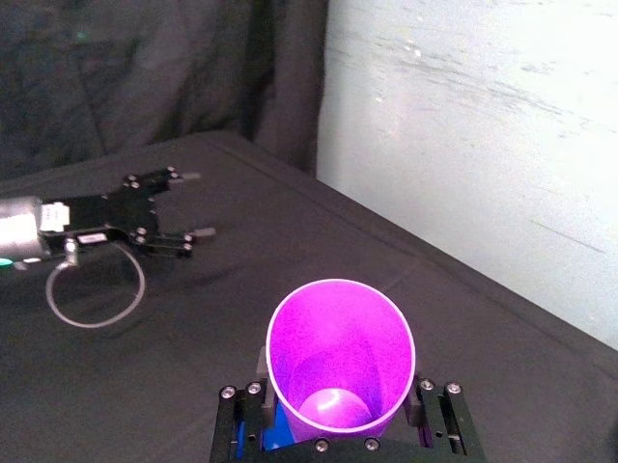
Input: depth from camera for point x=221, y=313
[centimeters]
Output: 43.3 cm
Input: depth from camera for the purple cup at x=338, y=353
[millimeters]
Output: 191 mm
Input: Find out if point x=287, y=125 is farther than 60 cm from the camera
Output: yes
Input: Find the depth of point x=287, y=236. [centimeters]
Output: 55.3 cm
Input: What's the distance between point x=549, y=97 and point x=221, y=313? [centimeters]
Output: 59.6 cm
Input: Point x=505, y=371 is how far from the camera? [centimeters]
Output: 38.1 cm
